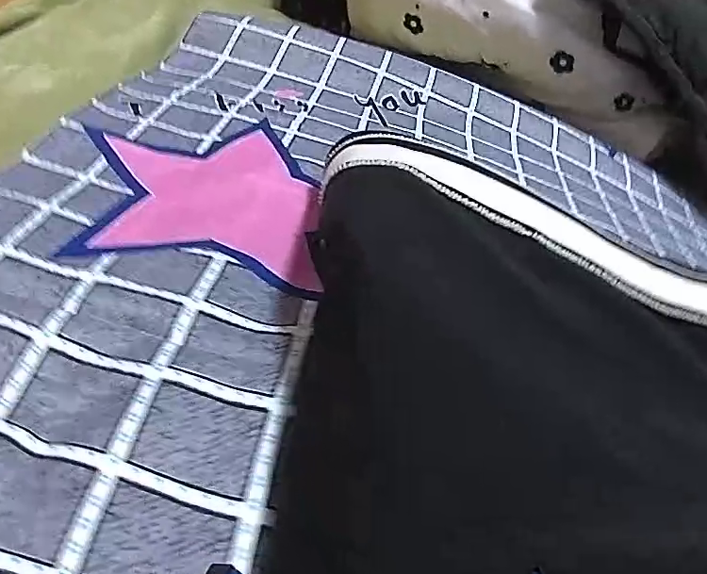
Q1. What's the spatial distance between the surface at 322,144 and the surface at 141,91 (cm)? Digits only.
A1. 12.9

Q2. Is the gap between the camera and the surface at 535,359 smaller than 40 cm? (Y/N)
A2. Y

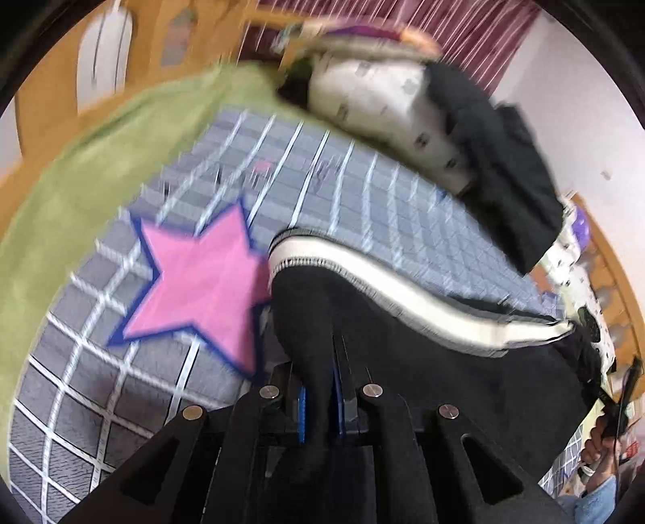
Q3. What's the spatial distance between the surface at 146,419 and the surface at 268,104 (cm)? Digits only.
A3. 56.0

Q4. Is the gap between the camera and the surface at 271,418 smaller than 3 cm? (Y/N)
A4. N

